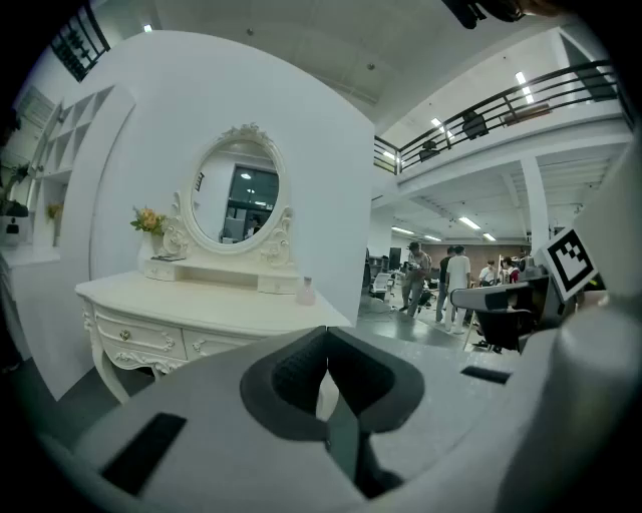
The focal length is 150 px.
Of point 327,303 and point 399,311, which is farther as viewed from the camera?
point 399,311

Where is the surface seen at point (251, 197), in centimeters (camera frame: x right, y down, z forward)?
(-37.2, -29.8, 72.2)

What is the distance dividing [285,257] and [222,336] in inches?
18.97

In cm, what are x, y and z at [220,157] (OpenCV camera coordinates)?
(-54.8, -52.1, 63.9)

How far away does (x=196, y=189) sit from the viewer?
0.61 meters

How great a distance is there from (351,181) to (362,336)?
96.4 cm

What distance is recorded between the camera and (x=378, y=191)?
2962 mm

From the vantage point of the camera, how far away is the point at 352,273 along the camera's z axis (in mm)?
922

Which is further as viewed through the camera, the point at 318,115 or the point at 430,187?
the point at 430,187

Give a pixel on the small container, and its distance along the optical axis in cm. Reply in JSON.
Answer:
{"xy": [307, 292], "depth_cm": 55.9}

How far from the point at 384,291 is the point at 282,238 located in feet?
11.18

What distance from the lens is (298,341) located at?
0.276 ft

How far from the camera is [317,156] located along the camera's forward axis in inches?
31.70

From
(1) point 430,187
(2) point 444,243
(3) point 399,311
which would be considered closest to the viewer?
(1) point 430,187

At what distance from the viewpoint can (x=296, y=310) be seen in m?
0.50

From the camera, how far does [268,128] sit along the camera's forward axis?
0.69 meters

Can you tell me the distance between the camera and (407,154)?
297.0 cm

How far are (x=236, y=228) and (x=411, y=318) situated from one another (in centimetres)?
305.8
